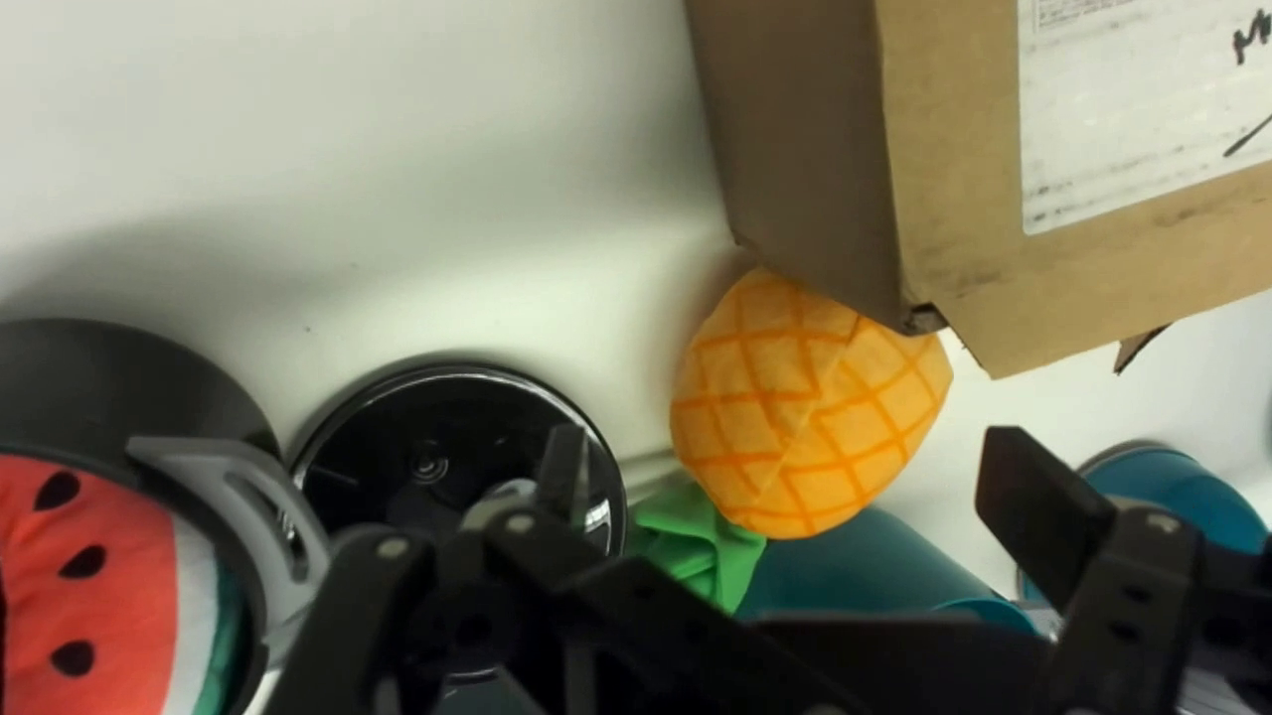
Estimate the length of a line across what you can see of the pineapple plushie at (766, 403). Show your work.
Actual size ~ 8.3 cm
Opposite edges: (677, 369), (909, 459)
Apparent size = sqrt((909 - 677)**2 + (459 - 369)**2) = 249 px
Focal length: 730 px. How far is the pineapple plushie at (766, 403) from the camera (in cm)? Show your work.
Distance from the camera = focal length * actual size / apparent size = 730 * 8.3 / 249 = 24.3 cm
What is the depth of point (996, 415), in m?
0.356
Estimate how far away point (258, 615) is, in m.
0.184
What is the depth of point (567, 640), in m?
0.096
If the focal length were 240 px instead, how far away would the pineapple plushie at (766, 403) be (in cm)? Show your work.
Distance from the camera = focal length * actual size / apparent size = 240 * 8.3 / 249 = 8.0 cm
